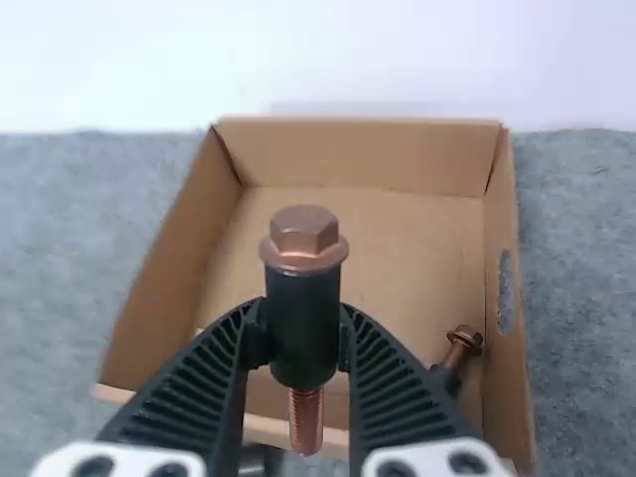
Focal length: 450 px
Prompt: farther from camera: the black sleeve at 302,299 or the spot at pixel 517,72?
Response: spot at pixel 517,72

Prompt: Let me know how far beyond the spot at pixel 371,422 the spot at pixel 86,210 sits along the viewing direction. Answer in meters.
Response: 0.279

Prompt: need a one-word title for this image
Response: Bolt

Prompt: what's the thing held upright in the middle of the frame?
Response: copper-coloured bolt with black sleeve

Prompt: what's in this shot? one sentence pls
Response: A black gripper holds a copper-coloured bolt with a black sleeve above an open cardboard box, with another similar bolt lying inside the box.

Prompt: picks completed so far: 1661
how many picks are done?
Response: 1661 picks

Prompt: Of the cardboard box at 368,149 and the shiny copper bolt at 302,239, which sits deeper in the scene?
Response: cardboard box

Prompt: In this picture, how far from the camera is the spot at pixel 25,38, in meters?
Response: 0.343

